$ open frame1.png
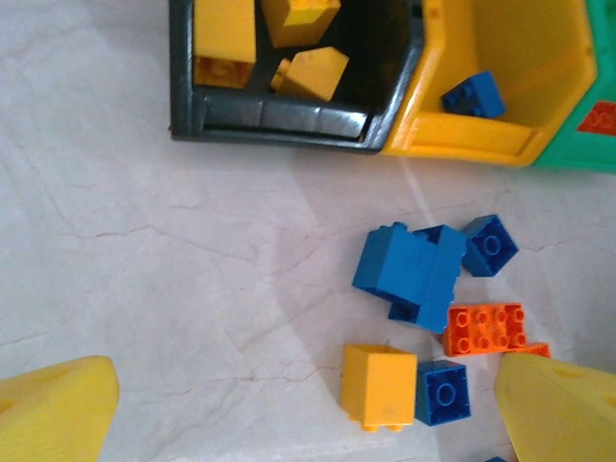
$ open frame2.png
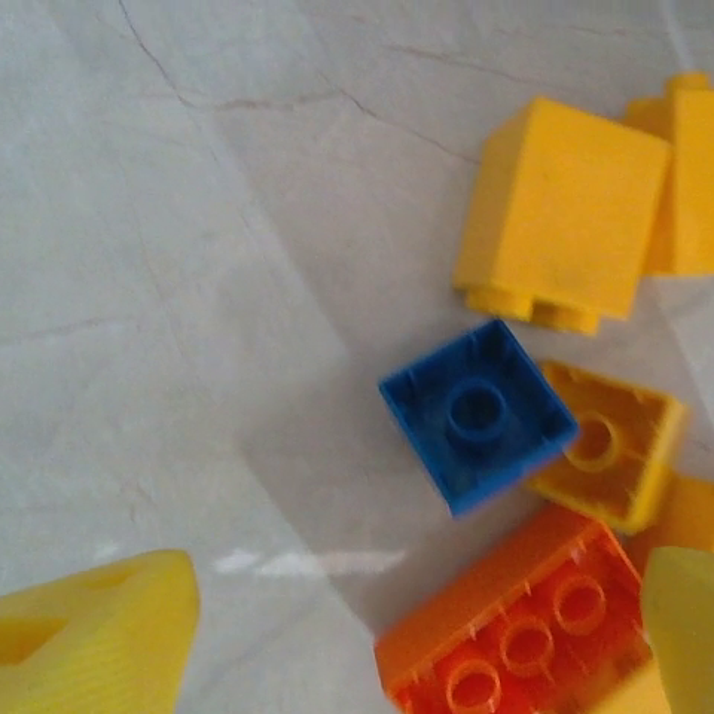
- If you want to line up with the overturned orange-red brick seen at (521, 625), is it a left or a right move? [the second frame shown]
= right
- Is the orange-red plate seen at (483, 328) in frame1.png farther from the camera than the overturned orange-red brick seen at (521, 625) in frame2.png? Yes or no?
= Yes
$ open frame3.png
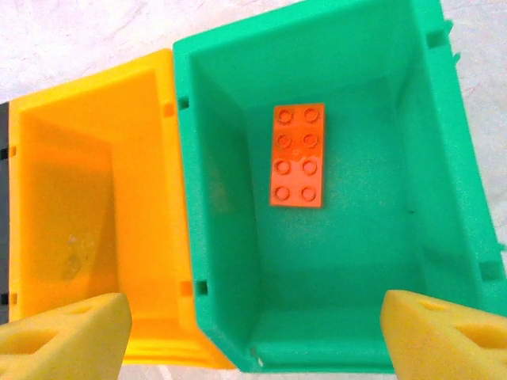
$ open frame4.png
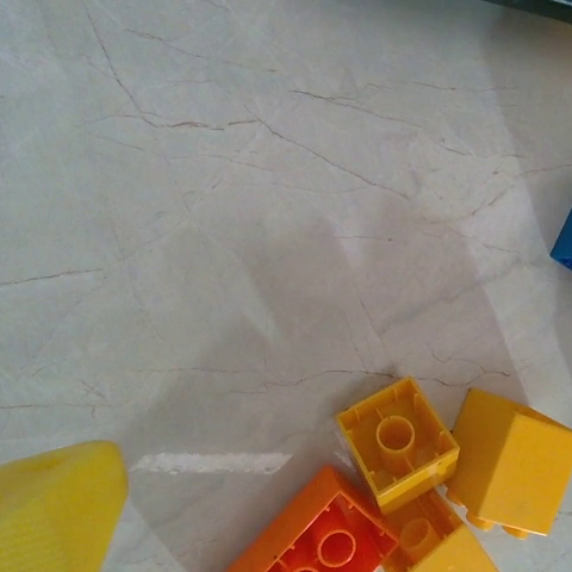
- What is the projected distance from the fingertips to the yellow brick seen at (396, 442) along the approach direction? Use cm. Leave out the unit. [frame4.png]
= 5.8
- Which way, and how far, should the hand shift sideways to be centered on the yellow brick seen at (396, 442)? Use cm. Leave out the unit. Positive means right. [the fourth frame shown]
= 1.4
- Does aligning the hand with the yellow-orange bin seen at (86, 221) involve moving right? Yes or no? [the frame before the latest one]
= No
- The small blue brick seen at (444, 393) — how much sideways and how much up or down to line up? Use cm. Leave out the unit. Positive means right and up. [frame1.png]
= [8.8, -12.0]
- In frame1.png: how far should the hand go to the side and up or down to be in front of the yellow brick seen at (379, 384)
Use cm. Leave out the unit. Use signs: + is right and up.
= [4.2, -9.3]
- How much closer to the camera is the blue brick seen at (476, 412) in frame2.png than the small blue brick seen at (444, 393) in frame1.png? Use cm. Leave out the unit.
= 10.4
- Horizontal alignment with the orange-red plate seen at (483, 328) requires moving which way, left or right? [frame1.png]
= right
